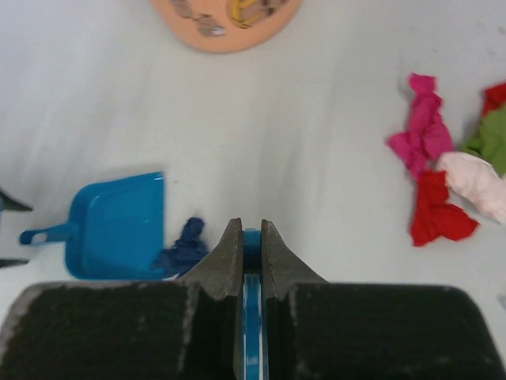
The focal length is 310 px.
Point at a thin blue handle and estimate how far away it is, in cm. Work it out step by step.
Location: (62, 233)
Endpoints: (20, 240), (77, 230)
Apparent size = √((77 - 20)² + (240 - 230)²) = 58 px
Physical size ≈ 6.8 cm
Distance = focal length · physical size / apparent size = 310 · 6.8 / 58 = 36.3 cm
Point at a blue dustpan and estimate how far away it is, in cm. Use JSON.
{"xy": [111, 233], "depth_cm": 36.5}
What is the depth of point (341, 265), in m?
0.301
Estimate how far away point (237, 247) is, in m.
0.105
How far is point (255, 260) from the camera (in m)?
0.101
